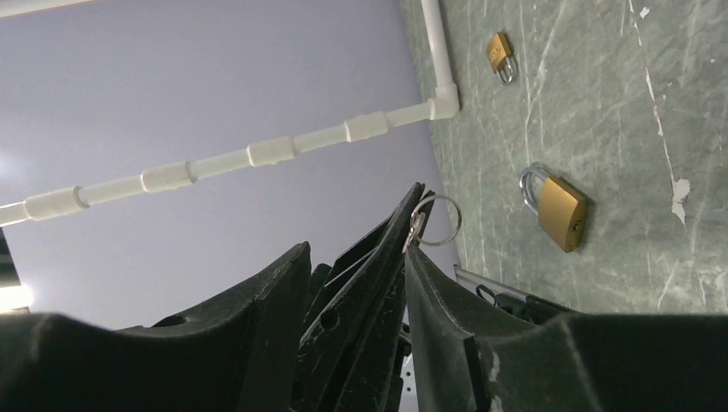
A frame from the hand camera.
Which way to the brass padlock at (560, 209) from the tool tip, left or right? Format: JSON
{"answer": "right"}

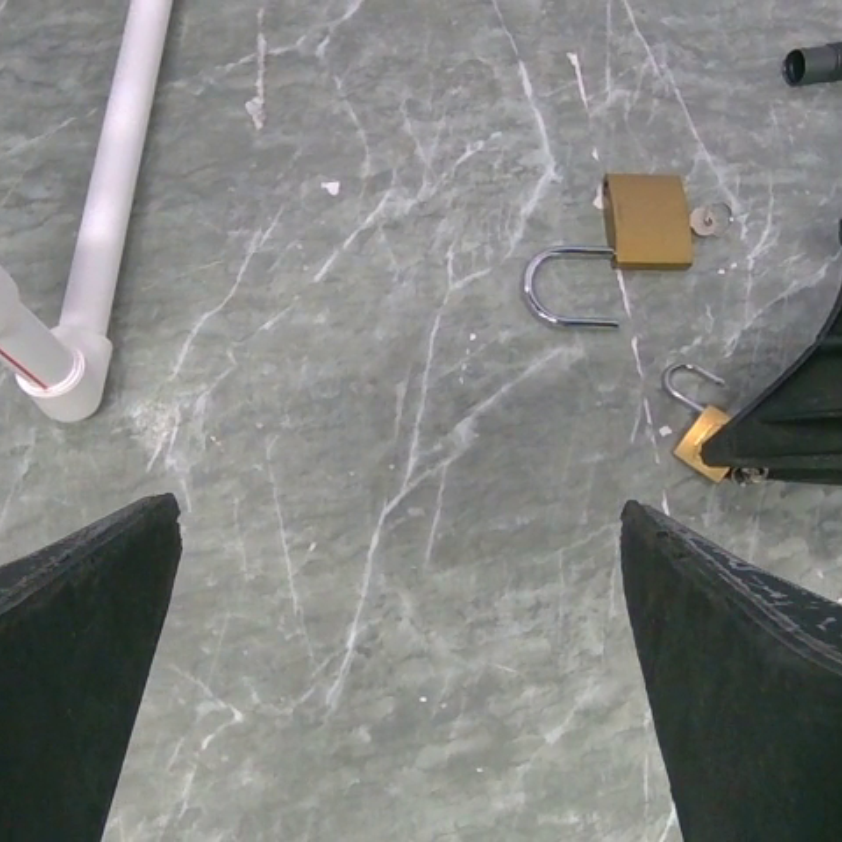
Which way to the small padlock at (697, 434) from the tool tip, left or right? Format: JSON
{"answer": "right"}

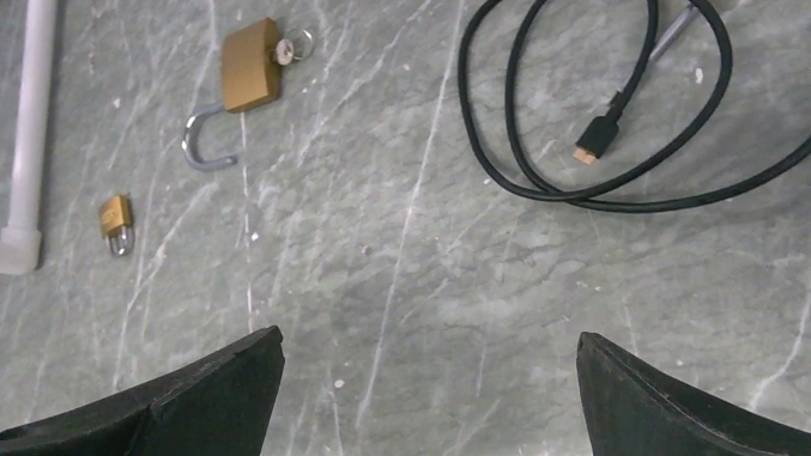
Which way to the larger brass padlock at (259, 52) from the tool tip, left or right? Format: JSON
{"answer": "left"}

